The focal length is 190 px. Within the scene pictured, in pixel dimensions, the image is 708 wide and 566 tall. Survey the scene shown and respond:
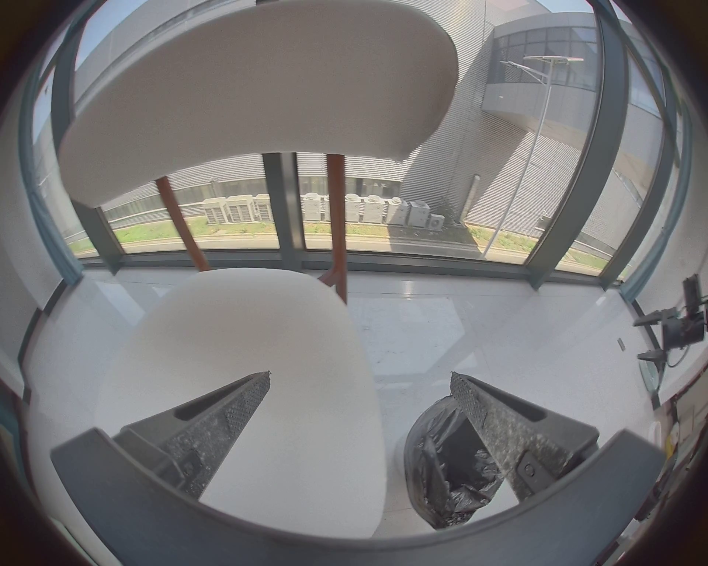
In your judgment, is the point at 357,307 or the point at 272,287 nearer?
the point at 272,287

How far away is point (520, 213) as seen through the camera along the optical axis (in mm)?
785

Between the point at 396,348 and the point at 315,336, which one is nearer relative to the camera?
the point at 315,336

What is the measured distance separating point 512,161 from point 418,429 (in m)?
1.054

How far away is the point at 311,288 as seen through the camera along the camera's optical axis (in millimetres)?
280

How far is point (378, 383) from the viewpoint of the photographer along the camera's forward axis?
584 millimetres

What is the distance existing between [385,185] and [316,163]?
11.30 inches

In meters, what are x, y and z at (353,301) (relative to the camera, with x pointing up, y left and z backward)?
(-0.079, 0.003, -0.807)

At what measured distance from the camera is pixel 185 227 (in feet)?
0.947

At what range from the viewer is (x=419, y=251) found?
0.953m

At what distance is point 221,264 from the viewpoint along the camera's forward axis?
0.880m

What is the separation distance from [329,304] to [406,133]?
0.706 feet

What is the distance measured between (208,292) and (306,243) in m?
0.691

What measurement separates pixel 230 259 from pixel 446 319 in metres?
1.065

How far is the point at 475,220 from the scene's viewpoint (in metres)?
0.832

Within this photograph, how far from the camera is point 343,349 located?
0.713ft

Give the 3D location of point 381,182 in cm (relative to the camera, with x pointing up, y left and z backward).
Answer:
(41.1, -11.3, -72.1)

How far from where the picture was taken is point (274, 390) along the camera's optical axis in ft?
0.561

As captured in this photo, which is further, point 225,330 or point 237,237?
point 237,237

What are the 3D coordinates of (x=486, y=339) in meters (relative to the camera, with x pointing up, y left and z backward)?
(-0.245, -0.573, -0.711)

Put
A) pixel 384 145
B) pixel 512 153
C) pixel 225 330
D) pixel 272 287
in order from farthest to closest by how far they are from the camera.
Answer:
pixel 512 153, pixel 272 287, pixel 225 330, pixel 384 145

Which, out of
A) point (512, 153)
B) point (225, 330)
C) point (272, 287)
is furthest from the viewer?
point (512, 153)

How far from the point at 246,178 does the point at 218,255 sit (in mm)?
458
